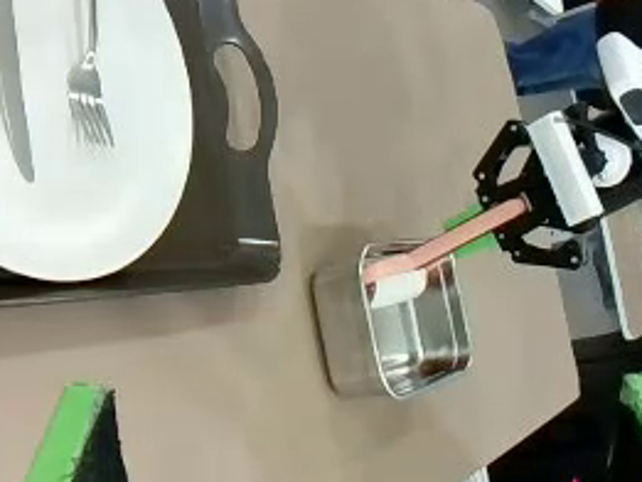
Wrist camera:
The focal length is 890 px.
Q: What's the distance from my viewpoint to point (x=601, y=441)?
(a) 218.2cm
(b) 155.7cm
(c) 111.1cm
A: (a)
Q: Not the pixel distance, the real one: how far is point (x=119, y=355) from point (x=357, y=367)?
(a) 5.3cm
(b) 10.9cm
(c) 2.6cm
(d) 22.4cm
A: (d)
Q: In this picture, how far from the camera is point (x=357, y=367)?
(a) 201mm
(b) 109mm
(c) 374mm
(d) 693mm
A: (d)
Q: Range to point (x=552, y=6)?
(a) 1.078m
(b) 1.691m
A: (b)
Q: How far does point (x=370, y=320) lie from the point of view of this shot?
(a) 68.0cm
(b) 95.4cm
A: (a)
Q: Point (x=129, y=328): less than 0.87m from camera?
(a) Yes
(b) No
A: (a)
